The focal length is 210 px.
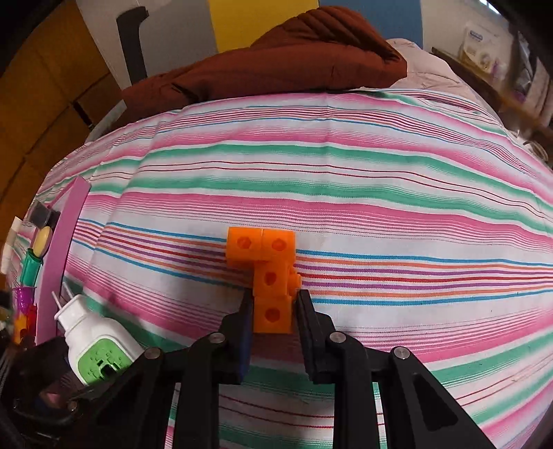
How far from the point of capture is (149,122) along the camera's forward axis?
0.896 feet

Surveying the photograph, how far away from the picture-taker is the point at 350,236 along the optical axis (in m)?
0.138

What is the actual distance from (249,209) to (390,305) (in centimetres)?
11.9

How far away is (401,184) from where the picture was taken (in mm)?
149

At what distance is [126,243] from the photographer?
0.160 meters

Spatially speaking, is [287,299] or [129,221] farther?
[129,221]

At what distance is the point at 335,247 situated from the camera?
0.446ft

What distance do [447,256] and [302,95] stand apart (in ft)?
0.791

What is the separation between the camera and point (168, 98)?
275mm

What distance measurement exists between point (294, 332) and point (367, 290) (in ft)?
0.169

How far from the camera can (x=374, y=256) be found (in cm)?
12.9

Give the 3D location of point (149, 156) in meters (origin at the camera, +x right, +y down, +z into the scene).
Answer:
(-0.158, -0.107, 0.218)

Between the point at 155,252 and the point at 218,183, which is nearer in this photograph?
the point at 155,252

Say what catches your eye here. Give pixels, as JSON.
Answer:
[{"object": "pink strip", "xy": [60, 248]}]

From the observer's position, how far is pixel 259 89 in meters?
0.231

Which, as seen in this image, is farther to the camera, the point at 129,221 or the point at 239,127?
the point at 239,127

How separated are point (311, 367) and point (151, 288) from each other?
0.420 ft

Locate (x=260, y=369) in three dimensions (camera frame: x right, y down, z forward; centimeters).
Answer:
(-0.9, 7.4, 10.7)
